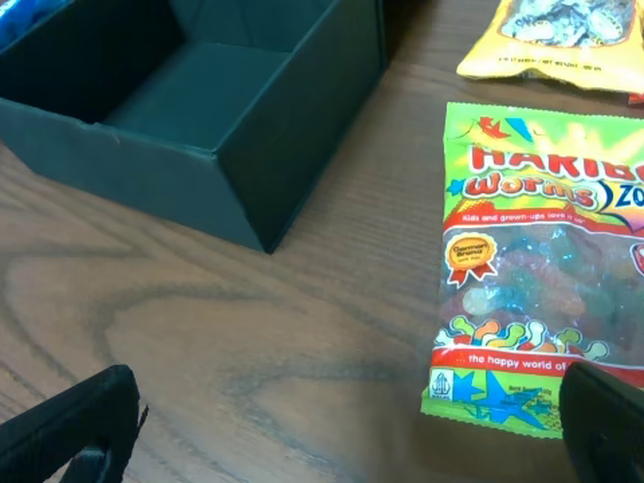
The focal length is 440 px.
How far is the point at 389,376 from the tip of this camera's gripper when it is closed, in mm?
111

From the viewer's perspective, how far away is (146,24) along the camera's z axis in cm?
35.7

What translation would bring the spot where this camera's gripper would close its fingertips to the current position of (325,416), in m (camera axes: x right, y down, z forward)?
(-0.003, 0.044, 0.099)

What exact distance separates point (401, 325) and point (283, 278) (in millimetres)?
69

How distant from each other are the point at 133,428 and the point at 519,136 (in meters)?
0.238

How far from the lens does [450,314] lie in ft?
0.641

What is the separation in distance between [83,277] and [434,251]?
0.674 feet

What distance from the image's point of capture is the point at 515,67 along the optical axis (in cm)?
27.6

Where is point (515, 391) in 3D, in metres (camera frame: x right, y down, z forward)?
(0.079, 0.061, 0.173)

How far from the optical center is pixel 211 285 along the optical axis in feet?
0.803

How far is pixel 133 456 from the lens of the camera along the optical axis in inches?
7.92

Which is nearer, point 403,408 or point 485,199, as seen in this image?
point 403,408

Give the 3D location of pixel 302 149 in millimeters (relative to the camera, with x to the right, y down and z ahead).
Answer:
(-10, -51, 242)

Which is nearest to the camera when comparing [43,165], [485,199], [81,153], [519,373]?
[519,373]

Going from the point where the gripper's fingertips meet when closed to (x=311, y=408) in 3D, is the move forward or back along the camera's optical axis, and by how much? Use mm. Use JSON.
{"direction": "forward", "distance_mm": 102}

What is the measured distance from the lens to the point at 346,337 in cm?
21.3

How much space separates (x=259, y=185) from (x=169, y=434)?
0.405 ft

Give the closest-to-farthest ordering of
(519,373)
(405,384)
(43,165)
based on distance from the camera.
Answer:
(519,373), (405,384), (43,165)

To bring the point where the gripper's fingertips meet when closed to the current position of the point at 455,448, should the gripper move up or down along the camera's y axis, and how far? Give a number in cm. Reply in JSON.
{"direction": "down", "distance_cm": 5.1}

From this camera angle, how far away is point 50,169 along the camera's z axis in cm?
29.7

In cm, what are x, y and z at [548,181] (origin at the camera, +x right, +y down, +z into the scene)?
(11.8, -3.1, 22.0)

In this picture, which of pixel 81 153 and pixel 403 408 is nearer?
pixel 403 408

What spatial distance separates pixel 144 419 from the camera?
0.210m

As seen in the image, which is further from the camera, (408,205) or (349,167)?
(349,167)

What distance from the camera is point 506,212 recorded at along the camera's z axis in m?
0.214

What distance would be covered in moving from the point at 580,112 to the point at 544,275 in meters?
0.137

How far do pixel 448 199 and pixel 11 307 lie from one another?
261 millimetres
